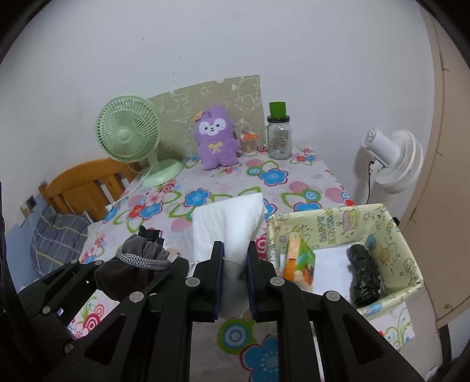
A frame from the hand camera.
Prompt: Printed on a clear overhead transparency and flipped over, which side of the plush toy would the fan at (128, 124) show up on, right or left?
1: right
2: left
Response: 1

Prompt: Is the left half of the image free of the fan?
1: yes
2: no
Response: 2

